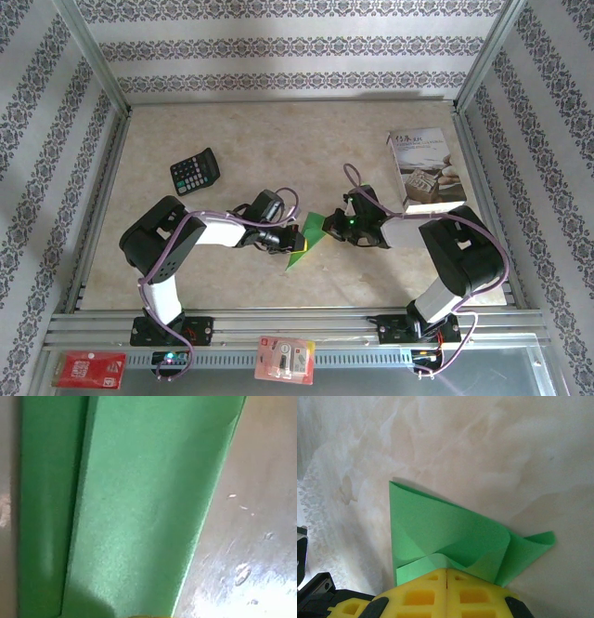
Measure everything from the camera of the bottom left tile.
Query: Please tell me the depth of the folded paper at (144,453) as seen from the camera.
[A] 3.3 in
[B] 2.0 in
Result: A
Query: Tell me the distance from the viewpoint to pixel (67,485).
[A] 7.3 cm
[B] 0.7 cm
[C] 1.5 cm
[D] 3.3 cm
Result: A
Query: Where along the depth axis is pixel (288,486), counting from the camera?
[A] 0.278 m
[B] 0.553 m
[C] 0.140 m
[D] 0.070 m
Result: C
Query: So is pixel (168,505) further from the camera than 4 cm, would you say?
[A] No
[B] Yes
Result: B
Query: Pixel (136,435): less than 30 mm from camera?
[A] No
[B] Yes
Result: A
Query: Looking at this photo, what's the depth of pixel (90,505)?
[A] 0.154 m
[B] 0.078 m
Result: B
